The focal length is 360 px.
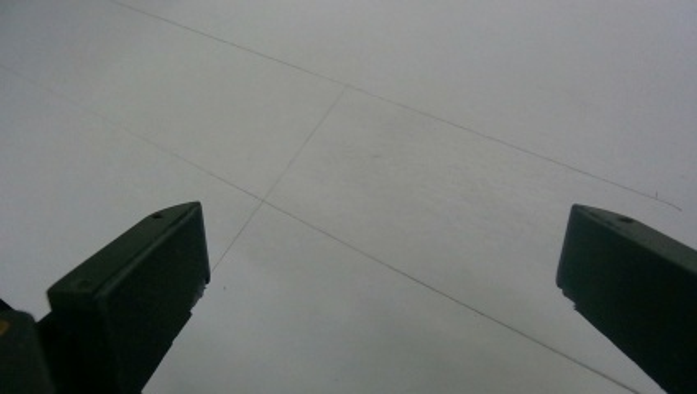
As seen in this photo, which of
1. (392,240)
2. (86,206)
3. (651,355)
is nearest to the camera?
(651,355)

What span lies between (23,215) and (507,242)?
0.880ft

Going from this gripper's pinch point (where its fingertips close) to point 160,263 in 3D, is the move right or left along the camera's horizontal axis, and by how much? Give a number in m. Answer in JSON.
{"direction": "left", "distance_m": 0.047}

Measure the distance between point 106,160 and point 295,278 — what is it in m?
0.145

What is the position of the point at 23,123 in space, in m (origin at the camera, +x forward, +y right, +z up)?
(0.238, -0.217, 0.049)

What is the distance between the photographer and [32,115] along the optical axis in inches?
9.50

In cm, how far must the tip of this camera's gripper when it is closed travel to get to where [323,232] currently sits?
7.8

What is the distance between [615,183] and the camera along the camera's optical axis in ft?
0.607

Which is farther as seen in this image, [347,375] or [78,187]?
[78,187]

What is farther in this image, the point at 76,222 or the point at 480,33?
the point at 480,33

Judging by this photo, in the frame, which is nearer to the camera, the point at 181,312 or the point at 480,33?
the point at 181,312

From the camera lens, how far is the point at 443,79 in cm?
22.6

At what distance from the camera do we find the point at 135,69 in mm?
254

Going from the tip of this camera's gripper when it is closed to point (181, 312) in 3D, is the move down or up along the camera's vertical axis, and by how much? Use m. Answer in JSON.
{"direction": "down", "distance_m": 0.020}

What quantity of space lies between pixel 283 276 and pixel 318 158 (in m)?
0.070

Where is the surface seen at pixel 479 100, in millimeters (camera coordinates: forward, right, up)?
(216, 79, 58)

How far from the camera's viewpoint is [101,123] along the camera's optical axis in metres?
0.233

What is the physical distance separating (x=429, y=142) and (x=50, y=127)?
0.247 metres

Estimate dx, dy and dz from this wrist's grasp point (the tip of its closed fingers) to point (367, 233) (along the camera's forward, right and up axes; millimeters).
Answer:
(72, 1, -13)

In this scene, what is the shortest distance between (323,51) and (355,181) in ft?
0.348

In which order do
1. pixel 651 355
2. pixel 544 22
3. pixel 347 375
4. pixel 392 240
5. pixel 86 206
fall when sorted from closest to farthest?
1. pixel 651 355
2. pixel 347 375
3. pixel 392 240
4. pixel 86 206
5. pixel 544 22

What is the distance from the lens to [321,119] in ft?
0.722

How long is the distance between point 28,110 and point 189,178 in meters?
0.140

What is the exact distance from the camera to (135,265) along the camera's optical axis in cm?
6.5

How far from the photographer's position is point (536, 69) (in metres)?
0.223

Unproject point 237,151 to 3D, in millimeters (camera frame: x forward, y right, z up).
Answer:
(214, -66, 27)

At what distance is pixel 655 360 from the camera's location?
65mm
